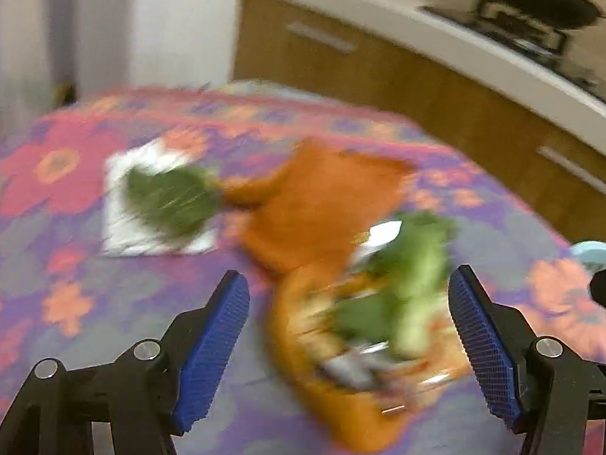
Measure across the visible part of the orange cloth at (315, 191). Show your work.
Physical span ≈ 9.0 cm
Endpoints: (259, 260), (350, 151)
Span in the image = √((350 - 259)² + (260 - 151)²) = 142 px
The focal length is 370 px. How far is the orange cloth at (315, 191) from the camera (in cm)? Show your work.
Depth = focal length × physical span / span in the image = 370 × 9.0 / 142 = 23.5 cm
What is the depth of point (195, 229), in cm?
21.3
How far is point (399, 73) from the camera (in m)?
0.577
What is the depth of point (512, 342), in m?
0.078
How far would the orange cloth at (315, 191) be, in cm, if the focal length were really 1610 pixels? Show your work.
Depth = focal length × physical span / span in the image = 1610 × 9.0 / 142 = 102.0 cm
